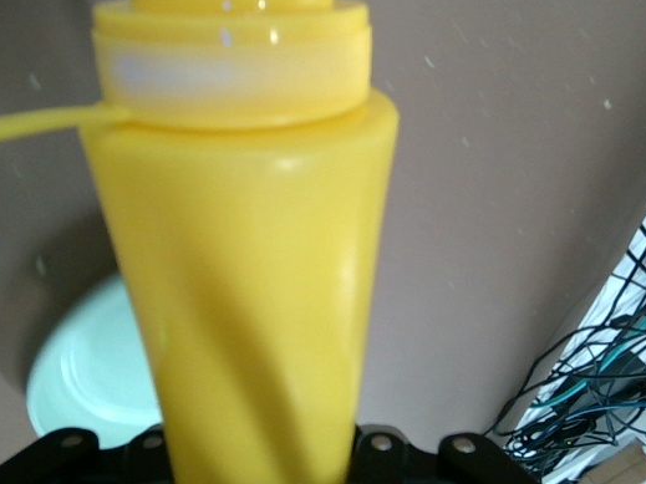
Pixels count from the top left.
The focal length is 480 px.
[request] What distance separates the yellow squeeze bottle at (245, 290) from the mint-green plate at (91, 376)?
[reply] 9.3 in
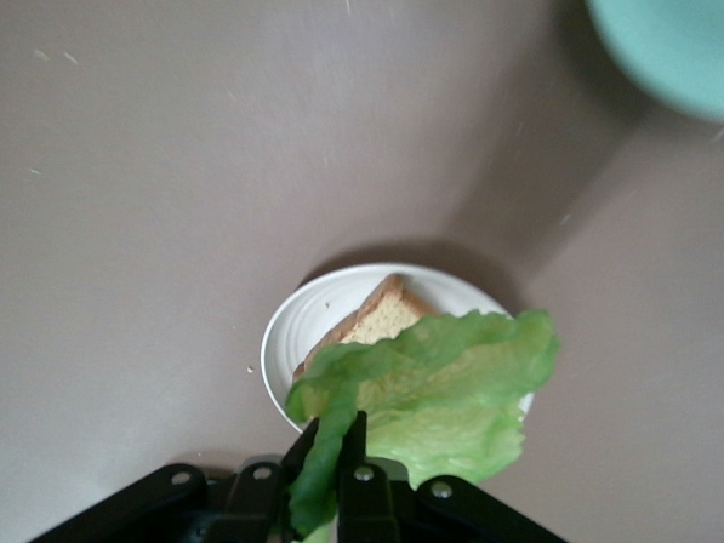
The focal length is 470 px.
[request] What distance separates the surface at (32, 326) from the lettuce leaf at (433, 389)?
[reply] 16.0 in
